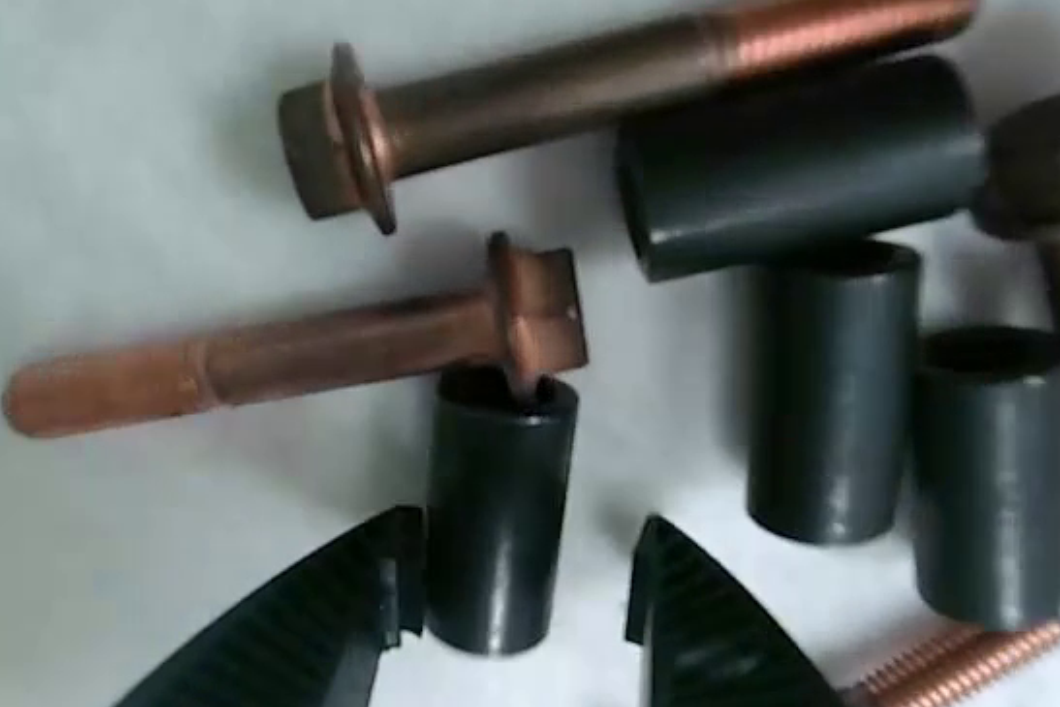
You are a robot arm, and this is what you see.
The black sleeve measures 0.022 m across.
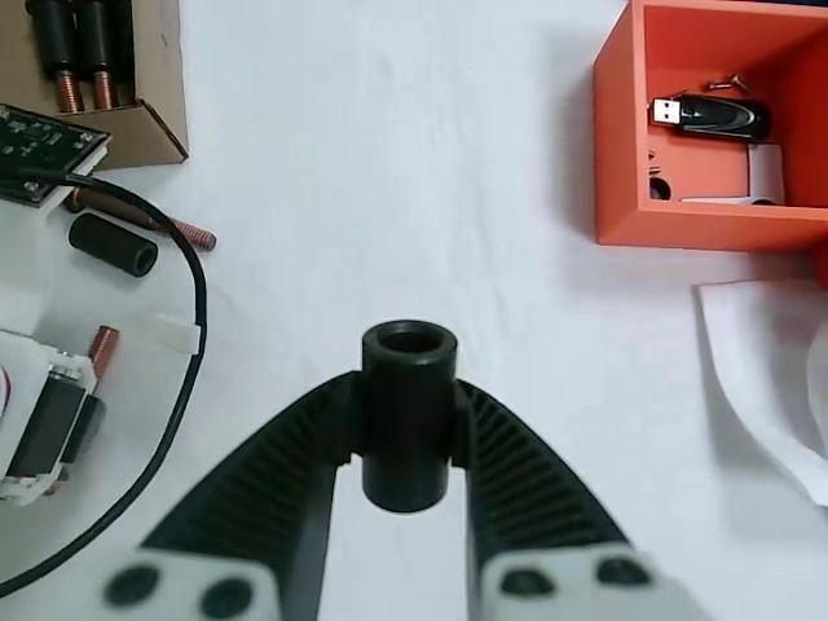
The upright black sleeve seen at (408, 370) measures 0.021 m across.
